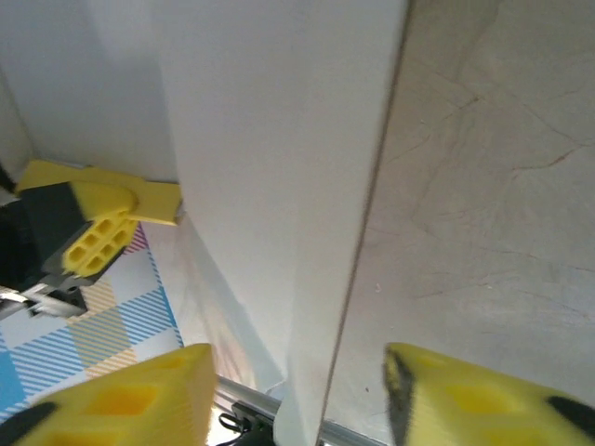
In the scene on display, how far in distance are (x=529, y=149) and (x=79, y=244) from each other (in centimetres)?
26.7

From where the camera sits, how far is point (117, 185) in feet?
0.855

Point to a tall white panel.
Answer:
[270, 186]

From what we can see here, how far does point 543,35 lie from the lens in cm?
17.5

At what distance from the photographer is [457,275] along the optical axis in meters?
0.245

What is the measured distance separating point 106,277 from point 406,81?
0.656 metres

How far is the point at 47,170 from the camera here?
266mm

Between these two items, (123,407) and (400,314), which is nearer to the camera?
(123,407)

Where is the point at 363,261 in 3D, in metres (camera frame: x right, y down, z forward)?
(0.058, 0.031, 0.304)

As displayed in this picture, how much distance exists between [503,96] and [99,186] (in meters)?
0.251

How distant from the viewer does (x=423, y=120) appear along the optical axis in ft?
0.759

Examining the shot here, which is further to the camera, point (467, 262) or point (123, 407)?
point (467, 262)

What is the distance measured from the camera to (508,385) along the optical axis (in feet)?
0.223

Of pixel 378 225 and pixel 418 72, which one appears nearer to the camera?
pixel 418 72

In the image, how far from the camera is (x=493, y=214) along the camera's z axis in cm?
21.6

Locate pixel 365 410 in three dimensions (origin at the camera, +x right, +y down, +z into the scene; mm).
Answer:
(72, 183, 358)

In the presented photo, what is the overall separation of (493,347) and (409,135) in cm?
15.2

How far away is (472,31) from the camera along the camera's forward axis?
7.75 inches
